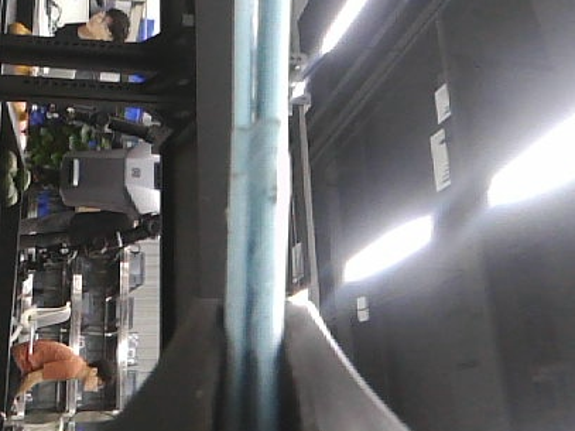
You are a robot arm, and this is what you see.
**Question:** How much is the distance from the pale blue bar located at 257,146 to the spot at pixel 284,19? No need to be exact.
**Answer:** 2 cm

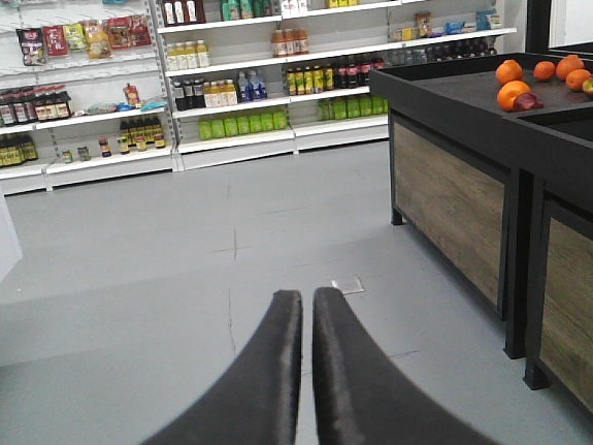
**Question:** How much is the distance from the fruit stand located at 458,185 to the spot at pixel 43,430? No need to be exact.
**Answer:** 146 cm

